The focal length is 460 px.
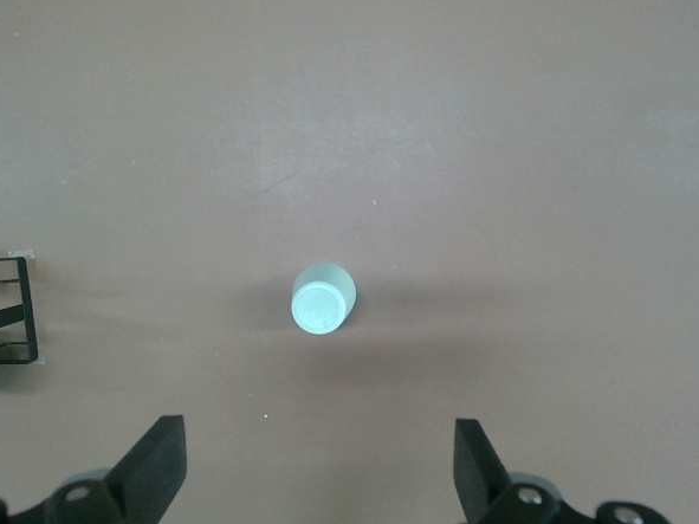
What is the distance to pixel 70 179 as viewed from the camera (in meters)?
0.543

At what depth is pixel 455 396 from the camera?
1.857ft

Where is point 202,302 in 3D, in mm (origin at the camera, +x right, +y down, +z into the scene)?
(-178, 49, 558)

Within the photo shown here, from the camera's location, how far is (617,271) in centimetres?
54.3

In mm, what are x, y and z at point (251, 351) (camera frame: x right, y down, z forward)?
(-121, 111, 565)

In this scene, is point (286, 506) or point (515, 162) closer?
point (515, 162)

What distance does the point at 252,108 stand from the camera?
529mm

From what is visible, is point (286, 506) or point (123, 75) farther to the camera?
point (286, 506)

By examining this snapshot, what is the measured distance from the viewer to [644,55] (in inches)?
20.16

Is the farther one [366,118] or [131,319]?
[131,319]

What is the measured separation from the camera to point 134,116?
53.3cm

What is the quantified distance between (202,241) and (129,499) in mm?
458

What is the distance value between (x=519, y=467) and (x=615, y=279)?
265 millimetres

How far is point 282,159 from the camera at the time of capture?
53.5 cm

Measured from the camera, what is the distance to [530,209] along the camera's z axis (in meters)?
0.536

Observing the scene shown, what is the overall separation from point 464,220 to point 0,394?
617 mm

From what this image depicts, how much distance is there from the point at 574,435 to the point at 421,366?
21.5cm

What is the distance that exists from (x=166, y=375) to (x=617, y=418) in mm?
568

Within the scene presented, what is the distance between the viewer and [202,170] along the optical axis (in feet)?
1.767

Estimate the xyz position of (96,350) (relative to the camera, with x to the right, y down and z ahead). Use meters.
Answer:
(-0.315, 0.110, 0.569)

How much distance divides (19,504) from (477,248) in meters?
0.671
